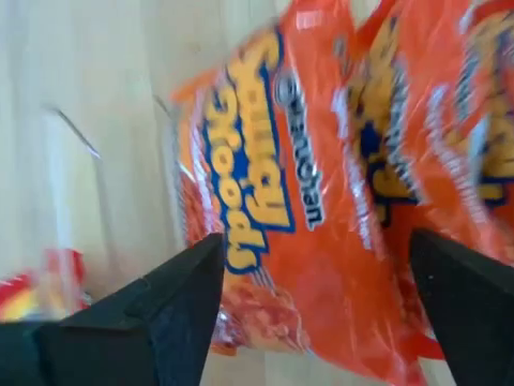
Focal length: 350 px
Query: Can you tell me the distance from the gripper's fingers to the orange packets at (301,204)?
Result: ~15 millimetres.
